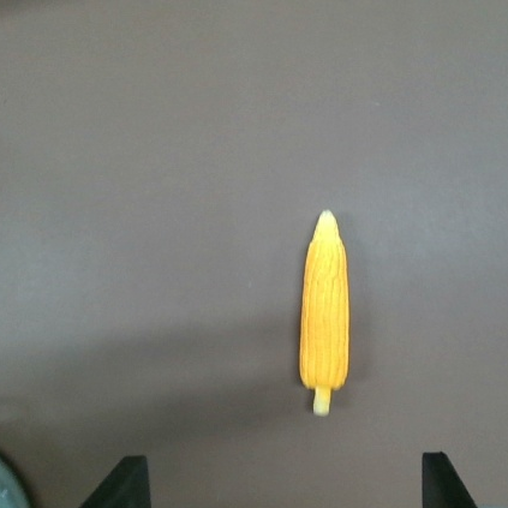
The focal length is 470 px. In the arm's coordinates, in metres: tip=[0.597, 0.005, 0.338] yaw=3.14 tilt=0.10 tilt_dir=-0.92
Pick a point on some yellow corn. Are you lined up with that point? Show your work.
Yellow corn: pixel (323, 353)
Spot straight below the gripper: (323, 338)
Offset right in the image ≈ 0.000 m
Offset up in the image ≈ -0.015 m
Image right, in the arm's axes = (cos(yaw), sin(yaw)) = (cos(3.14), sin(3.14)) = (-1.000, 0.002)
Image up, in the arm's axes = (-sin(yaw), cos(yaw)) = (-0.002, -1.000)
Move = offset right · image right + offset up · image up = 0.000 · (-1.000, 0.002) + (-0.015) · (-0.002, -1.000) = (0.000, 0.015) m
New position = tip + move = (0.597, 0.005) + (0.000, 0.015) = (0.597, 0.020) m
Length of the move = √(0.000² + 0.015²) = 0.015 m
Lined up (within 0.02 m)? 0.015 < 0.02, so yes
